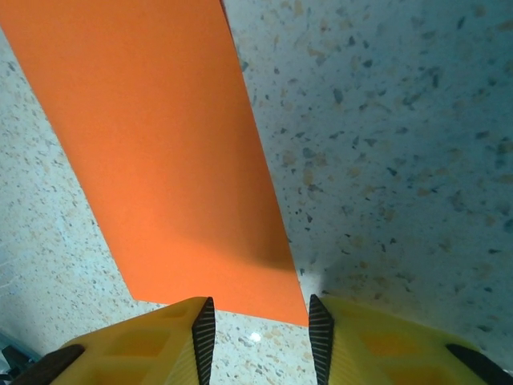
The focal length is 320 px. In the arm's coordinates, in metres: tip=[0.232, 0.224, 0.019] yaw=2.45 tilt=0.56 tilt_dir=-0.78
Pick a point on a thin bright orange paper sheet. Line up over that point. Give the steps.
Thin bright orange paper sheet: pixel (136, 80)
Where the gripper would land: (283, 287)
Error right in the picture ≈ -0.054 m
Error up in the picture ≈ 0.063 m
Picture right, in the arm's axes = (cos(yaw), sin(yaw)) = (cos(2.45), sin(2.45)) = (-0.770, 0.638)
Picture up, in the arm's axes = (-sin(yaw), cos(yaw)) = (-0.638, -0.770)
Move = error right × picture right + error up × picture up = -0.054 × (-0.770, 0.638) + 0.063 × (-0.638, -0.770) = (0.001, -0.083) m
Goal = tip + move = (0.232, 0.224) + (0.001, -0.083) = (0.233, 0.141) m
Length of the move = √(0.001² + (-0.083)²) = 0.083 m
Lined up before the move (within 0.02 m)? 0.083 ≥ 0.02, so no
